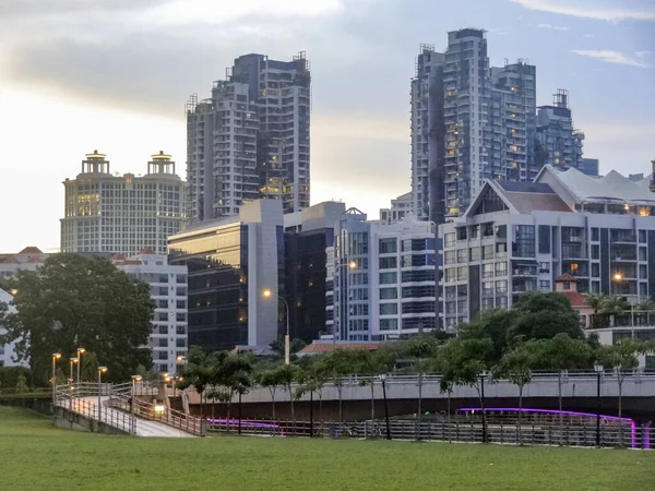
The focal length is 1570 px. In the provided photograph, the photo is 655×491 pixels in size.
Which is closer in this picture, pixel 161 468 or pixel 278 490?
pixel 278 490

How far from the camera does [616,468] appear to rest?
152 ft

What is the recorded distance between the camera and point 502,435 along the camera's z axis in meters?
75.1

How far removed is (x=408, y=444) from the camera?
66688 mm

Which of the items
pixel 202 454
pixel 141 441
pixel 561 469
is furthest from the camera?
pixel 141 441

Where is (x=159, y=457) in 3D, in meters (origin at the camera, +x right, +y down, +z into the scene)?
(-5.65, 7.16, 52.84)

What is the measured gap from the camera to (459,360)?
76625 millimetres

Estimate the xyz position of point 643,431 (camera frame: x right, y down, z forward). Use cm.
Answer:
(1344, 792, 6662)

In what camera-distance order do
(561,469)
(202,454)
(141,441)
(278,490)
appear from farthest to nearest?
(141,441)
(202,454)
(561,469)
(278,490)

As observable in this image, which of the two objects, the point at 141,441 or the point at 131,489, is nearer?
the point at 131,489

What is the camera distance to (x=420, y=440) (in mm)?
73625

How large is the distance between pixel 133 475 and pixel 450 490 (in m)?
10.0

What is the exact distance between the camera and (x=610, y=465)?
4828 cm

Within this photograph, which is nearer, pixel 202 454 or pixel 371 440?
pixel 202 454

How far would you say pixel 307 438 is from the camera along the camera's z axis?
79.3m

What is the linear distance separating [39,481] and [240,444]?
82.9 ft

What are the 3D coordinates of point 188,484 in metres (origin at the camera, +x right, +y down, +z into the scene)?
(-3.53, 6.07, 39.69)

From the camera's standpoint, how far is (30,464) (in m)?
47.7

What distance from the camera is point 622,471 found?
1759 inches

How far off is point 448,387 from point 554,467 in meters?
31.6

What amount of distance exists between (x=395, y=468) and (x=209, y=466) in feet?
19.0

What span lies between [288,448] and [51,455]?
10.8 meters

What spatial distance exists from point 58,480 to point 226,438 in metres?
36.1
